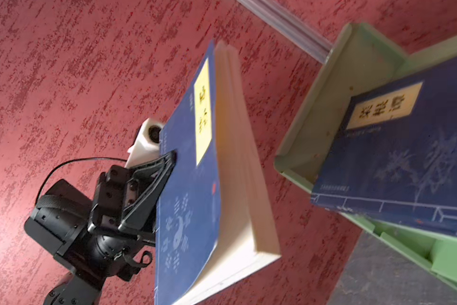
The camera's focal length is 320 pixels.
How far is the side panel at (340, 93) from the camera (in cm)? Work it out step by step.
Real size ≈ 20.2 cm
Endpoints: (281, 173), (383, 35)
Apparent size = √((383 − 281)² + (173 − 35)²) = 172 px
Depth = focal length × real size / apparent size = 320 × 20.2 / 172 = 37.6 cm
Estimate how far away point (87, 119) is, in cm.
68.9
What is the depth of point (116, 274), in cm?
40.2
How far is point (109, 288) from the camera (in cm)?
69.2
